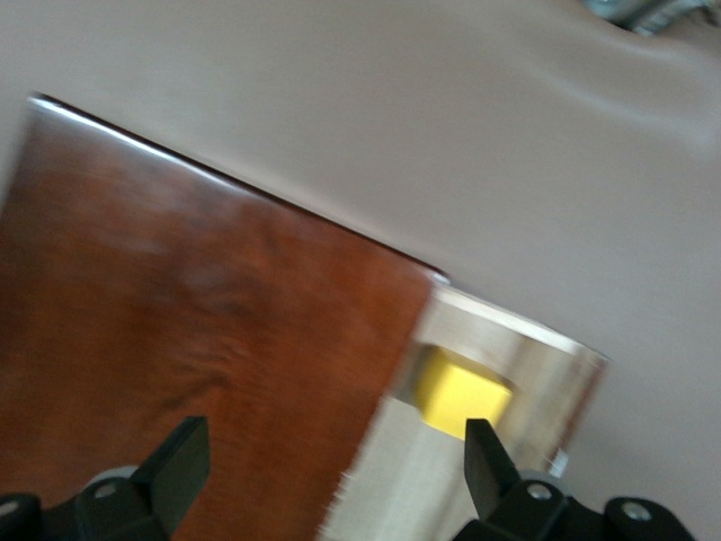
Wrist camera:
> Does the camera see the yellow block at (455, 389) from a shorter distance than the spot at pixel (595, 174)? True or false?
true
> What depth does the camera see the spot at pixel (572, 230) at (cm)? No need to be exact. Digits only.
47
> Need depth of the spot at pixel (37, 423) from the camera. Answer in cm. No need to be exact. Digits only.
27
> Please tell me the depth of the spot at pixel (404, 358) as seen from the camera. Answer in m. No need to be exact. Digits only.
0.27
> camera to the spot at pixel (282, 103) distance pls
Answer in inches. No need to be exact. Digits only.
18
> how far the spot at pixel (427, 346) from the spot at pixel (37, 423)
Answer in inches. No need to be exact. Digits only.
11
